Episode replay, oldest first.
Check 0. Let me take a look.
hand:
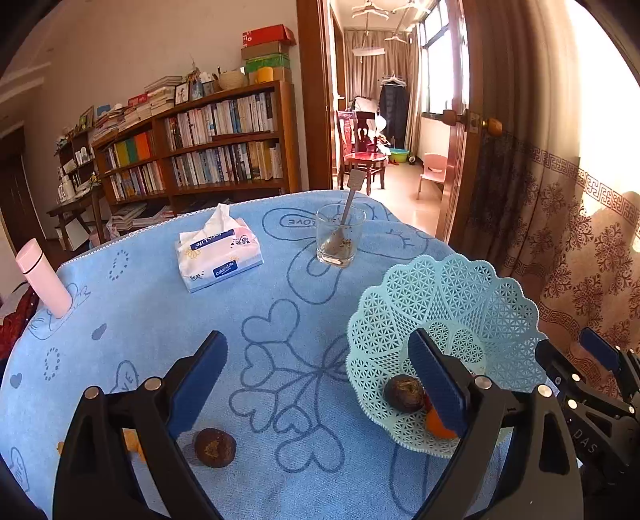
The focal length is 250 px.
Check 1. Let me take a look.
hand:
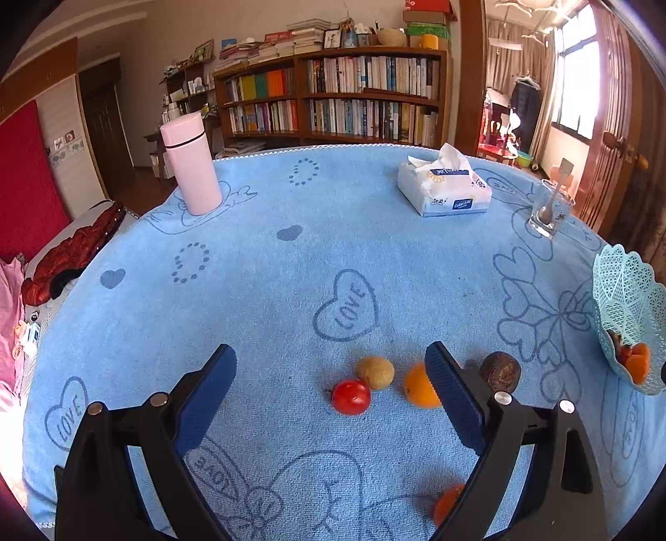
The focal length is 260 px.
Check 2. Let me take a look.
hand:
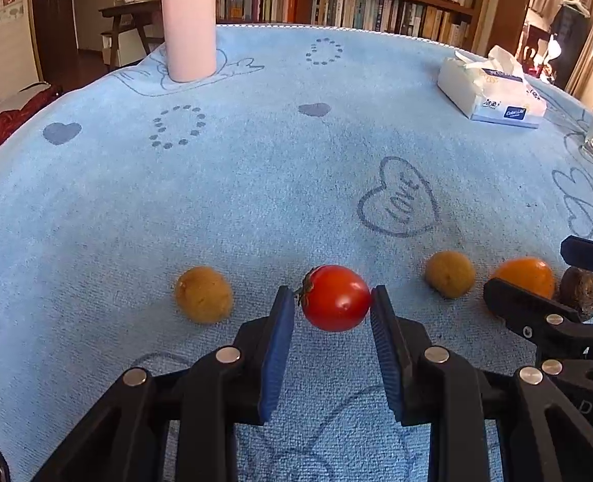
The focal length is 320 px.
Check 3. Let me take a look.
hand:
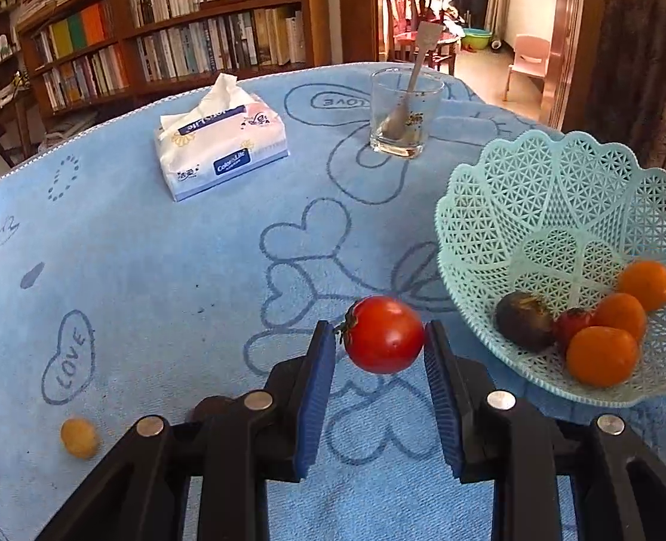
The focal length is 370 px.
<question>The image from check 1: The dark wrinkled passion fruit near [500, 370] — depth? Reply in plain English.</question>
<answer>The dark wrinkled passion fruit near [500, 370] sits about 0.156 m away.</answer>
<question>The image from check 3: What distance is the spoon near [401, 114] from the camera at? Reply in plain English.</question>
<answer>Approximately 0.316 m.</answer>
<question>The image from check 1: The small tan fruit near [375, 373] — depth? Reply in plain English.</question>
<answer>About 0.168 m.</answer>
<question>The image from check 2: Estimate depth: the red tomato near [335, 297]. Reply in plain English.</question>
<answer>About 0.110 m.</answer>
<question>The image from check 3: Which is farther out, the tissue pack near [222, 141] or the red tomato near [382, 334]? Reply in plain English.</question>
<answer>The tissue pack is the farther one.</answer>
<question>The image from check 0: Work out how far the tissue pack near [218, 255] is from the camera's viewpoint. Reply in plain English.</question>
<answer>Its depth is about 0.333 m.</answer>
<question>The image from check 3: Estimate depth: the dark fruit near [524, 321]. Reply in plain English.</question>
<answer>Depth: 0.184 m.</answer>
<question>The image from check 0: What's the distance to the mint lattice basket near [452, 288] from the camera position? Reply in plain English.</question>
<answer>I'd estimate 0.265 m.</answer>
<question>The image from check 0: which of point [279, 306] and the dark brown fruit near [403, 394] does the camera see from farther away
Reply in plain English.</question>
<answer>Probably point [279, 306].</answer>
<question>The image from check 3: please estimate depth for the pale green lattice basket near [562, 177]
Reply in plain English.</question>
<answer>Roughly 0.246 m.</answer>
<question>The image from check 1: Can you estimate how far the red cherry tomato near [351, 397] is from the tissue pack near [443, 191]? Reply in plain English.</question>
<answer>I get 0.278 m.</answer>
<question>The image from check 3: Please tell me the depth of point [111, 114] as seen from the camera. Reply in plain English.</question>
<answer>Depth: 1.501 m.</answer>
